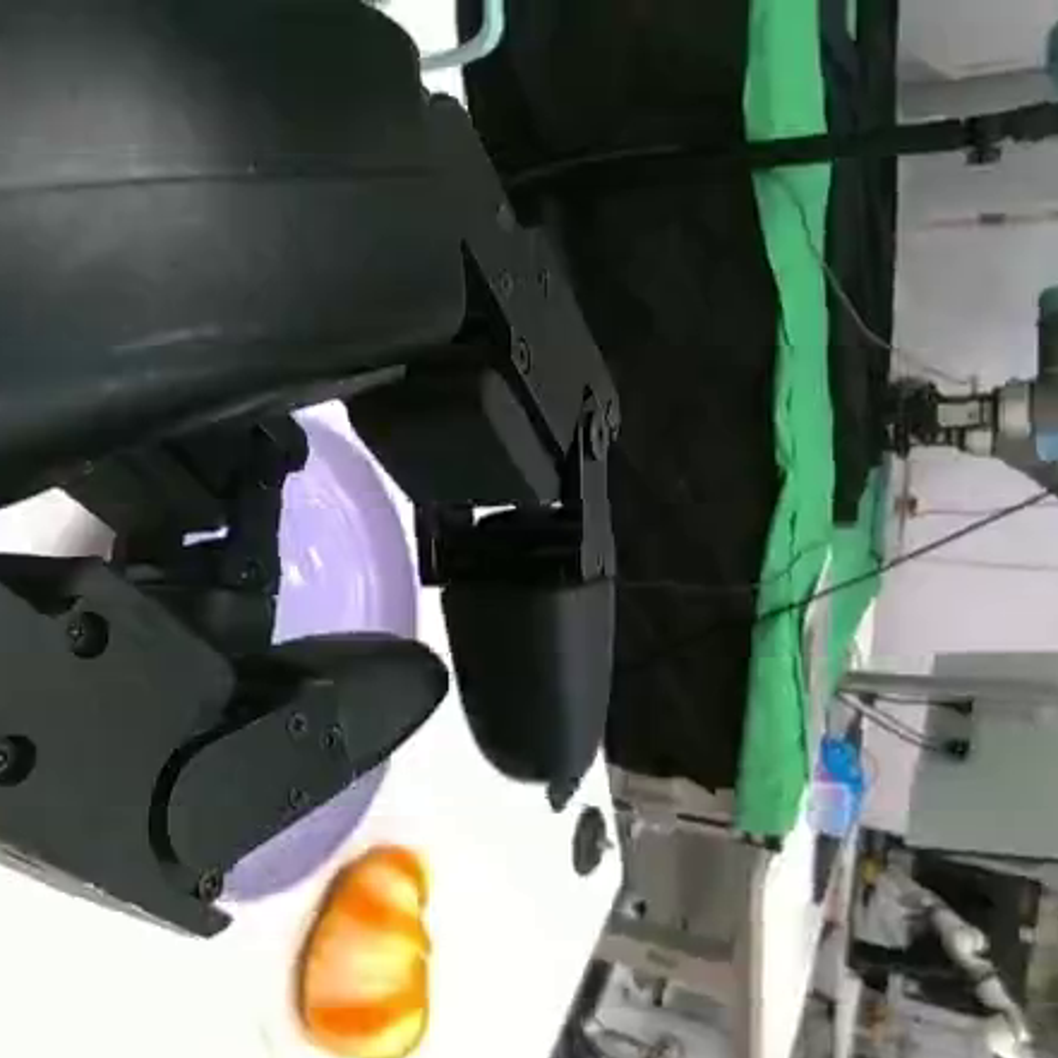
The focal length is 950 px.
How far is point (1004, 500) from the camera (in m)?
1.77
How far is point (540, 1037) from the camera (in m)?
0.68
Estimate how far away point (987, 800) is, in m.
1.25
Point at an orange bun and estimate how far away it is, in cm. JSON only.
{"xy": [365, 958], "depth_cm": 42.5}
